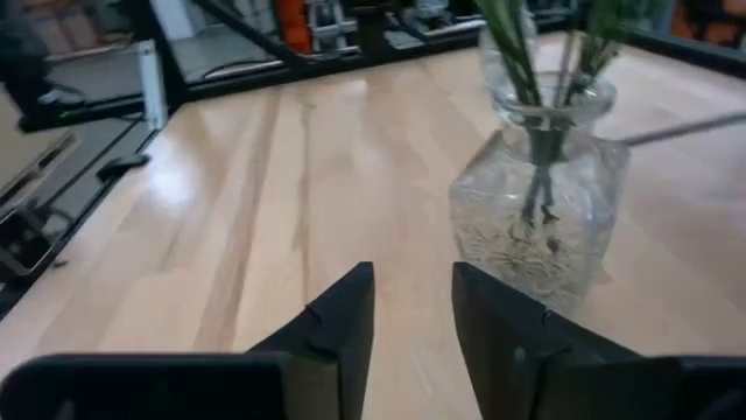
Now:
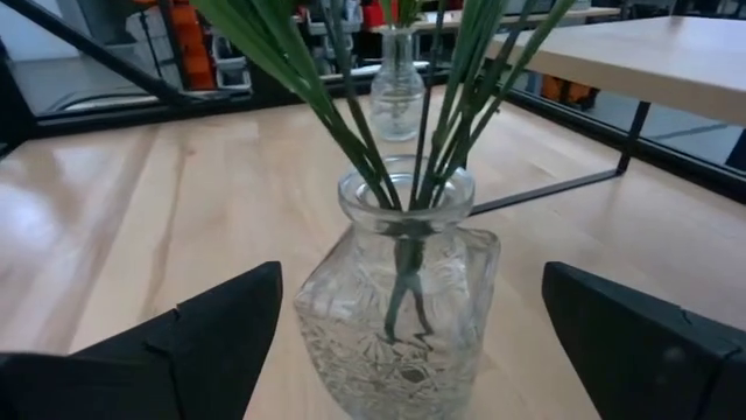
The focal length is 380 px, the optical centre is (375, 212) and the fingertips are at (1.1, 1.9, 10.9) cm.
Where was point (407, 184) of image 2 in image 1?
[551, 93]
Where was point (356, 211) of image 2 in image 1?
[506, 110]
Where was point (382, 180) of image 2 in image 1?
[528, 90]
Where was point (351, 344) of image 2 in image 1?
[496, 224]
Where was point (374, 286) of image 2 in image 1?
[518, 174]
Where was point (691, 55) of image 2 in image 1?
out of view
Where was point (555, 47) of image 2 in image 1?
out of view
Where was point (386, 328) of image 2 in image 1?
[526, 210]
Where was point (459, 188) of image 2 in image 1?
[599, 92]
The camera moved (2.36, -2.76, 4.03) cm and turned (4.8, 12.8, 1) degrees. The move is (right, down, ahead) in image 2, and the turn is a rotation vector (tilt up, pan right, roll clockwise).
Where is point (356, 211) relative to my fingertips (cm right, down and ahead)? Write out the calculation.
Match in image 1: (506, 110)
Lens distortion: small
Corrected for the turn = (506, 110) rotated by (-4.8, -12.8, -1) degrees = (414, 146)
Shift in y = 146 - 211 = -65 px
Pixels from centre = 146 - 212 = -66 px
Depth = (focal length * move down - pixels from centre * move ahead) / shift = (380 * (-2.76) - (-66) * 4.03) / (-65) = (-1048.8 - (-265.98)) / (-65) = -782.82 / (-65) = 12.0 cm
Right of the camera = (x - centre x) * depth / focal length = (356 - 375) * 12.0 / 380 = -0.6 cm
Down from the camera = (y - centre y) * depth / focal length = (211 - 212) * 12.0 / 380 = 0.0 cm
Offset = (right, down, depth) - fingertips = (-0.6, 0.0, 12.0) - (1.1, 1.9, 10.9) = (-1.7, -1.9, 1.1) cm
Between the fingers? no
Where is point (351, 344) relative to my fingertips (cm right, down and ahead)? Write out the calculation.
Match in image 1: (496, 224)
Lens distortion: small
Corrected for the turn = (496, 224) rotated by (-4.8, -12.8, -1) degrees = (408, 254)
Shift in y = 254 - 344 = -90 px
Pixels from centre = 254 - 212 = 42 px
Depth = (focal length * move down - pixels from centre * move ahead) / shift = (380 * (-2.76) - 42 * 4.03) / (-90) = (-1048.8 - 169.26) / (-90) = -1218.06 / (-90) = 13.5 cm
Right of the camera = (x - centre x) * depth / focal length = (351 - 375) * 13.5 / 380 = -0.9 cm
Down from the camera = (y - centre y) * depth / focal length = (344 - 212) * 13.5 / 380 = 4.7 cm
Offset = (right, down, depth) - fingertips = (-0.9, 4.7, 13.5) - (1.1, 1.9, 10.9) = (-2.0, 2.8, 2.6) cm
Between the fingers? no
